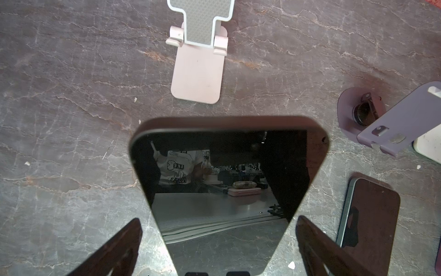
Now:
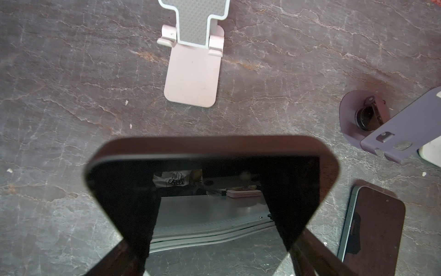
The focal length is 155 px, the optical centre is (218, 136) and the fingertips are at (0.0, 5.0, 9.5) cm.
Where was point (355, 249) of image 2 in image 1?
[353, 243]
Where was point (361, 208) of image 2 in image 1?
[358, 199]
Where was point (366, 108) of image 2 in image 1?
[362, 104]
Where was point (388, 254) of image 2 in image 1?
[383, 242]
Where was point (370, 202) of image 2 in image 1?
[367, 193]
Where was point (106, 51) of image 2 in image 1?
[116, 51]
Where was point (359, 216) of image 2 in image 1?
[356, 209]
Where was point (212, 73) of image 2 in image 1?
[216, 71]
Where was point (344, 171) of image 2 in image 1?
[341, 164]
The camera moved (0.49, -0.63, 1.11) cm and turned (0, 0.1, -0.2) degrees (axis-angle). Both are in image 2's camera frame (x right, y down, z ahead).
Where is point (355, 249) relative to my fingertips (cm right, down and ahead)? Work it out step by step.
In image 1: (353, 243)
Lens distortion: small
Corrected for the turn = (353, 243) rotated by (0, -0.1, 0.2) degrees = (352, 243)
Disparity in y = 243 − 249 = -6 px, too small to triangulate
Depth by eye ≈ 19.4 cm
Right of the camera ≈ 17.2 cm
Down from the camera ≈ 13.3 cm
From the fingertips = (right, down, depth) − fingertips = (17.2, 13.3, 19.4) − (0.0, 5.0, 9.5) = (17.2, 8.3, 9.9) cm
Between the fingers? no
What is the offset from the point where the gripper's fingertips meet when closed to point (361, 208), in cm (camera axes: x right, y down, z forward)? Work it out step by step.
In image 1: (358, 199)
Lens distortion: small
Corrected for the turn = (358, 199) rotated by (0, -0.1, 0.2) degrees = (357, 199)
Disparity in y = 199 − 208 = -9 px, too small to triangulate
Depth by eye ≈ 20.0 cm
Right of the camera ≈ 18.5 cm
Down from the camera ≈ 8.7 cm
From the fingertips = (right, down, depth) − fingertips = (18.5, 8.7, 20.0) − (0.0, 5.0, 9.5) = (18.5, 3.7, 10.5) cm
Between the fingers? no
